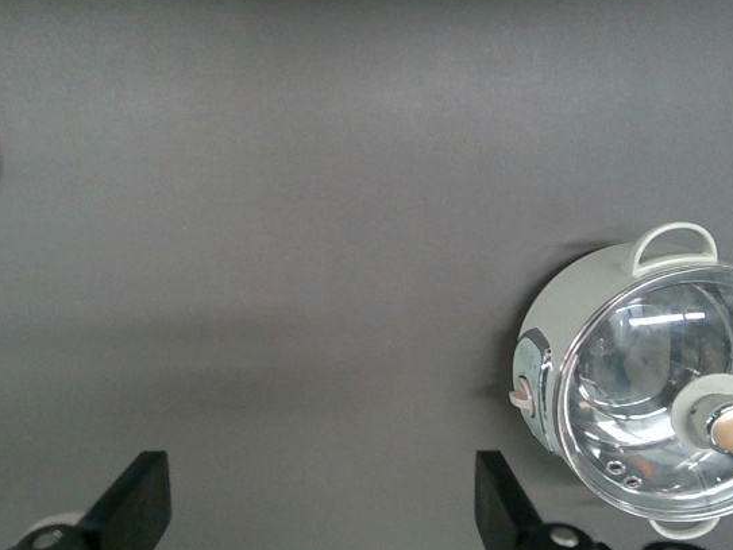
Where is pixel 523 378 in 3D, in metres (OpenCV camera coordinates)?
(0.154, 0.102, 0.520)

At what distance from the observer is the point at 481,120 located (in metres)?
0.54

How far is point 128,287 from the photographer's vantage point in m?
0.57

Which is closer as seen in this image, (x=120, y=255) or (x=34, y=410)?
(x=120, y=255)

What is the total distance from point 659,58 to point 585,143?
105 millimetres

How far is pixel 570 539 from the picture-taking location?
10.2 cm

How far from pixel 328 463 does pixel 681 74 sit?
56.3 cm

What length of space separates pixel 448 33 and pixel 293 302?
12.61 inches

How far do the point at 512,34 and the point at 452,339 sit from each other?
32.0 cm

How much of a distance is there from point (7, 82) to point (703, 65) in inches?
27.88

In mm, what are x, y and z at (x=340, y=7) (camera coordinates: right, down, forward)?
(-26, -264, 517)

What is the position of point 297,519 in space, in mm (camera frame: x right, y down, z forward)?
(-85, 302, 633)

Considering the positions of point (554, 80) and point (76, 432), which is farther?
point (76, 432)

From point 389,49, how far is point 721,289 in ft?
1.28

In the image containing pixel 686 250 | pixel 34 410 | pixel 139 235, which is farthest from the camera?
pixel 34 410

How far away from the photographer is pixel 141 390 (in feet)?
1.96

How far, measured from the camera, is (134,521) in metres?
0.12

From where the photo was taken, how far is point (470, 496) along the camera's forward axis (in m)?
0.63

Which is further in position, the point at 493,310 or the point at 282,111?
the point at 493,310

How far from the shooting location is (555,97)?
53.6cm

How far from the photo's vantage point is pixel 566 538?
0.10 meters

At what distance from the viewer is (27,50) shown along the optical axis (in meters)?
0.52

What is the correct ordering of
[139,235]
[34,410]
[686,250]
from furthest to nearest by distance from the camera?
[34,410], [139,235], [686,250]
